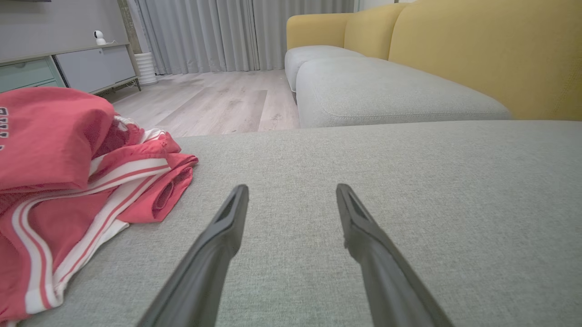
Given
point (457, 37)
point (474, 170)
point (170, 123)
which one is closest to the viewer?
point (474, 170)

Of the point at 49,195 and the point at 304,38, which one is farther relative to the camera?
the point at 304,38

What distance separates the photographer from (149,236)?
0.195m

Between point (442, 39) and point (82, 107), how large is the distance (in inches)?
48.79

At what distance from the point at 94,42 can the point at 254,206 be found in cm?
317.6

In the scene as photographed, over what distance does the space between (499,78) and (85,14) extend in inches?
132.46

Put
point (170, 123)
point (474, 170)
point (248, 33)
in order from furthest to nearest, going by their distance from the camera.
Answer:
1. point (248, 33)
2. point (170, 123)
3. point (474, 170)

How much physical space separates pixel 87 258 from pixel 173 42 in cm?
390.9

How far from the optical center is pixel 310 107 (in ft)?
2.605

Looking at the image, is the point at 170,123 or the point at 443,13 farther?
the point at 170,123

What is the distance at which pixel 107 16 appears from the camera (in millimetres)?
2391

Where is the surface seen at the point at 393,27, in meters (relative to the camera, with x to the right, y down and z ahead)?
(0.654, -0.941, 1.400)

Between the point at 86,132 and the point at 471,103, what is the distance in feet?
2.624

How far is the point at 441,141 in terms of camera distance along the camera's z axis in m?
0.315

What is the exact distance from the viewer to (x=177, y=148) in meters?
0.295

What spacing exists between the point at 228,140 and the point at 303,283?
28.2 cm

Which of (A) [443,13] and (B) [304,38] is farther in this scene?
(B) [304,38]

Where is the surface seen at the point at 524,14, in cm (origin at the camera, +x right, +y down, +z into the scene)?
(66.5, -45.6, 58.1)

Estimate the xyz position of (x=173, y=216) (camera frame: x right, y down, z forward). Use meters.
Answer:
(-0.114, 0.042, 0.214)

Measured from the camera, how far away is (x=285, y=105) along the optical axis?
1.795m

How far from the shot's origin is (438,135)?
335 mm

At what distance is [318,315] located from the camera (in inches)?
5.45

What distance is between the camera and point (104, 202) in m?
0.213
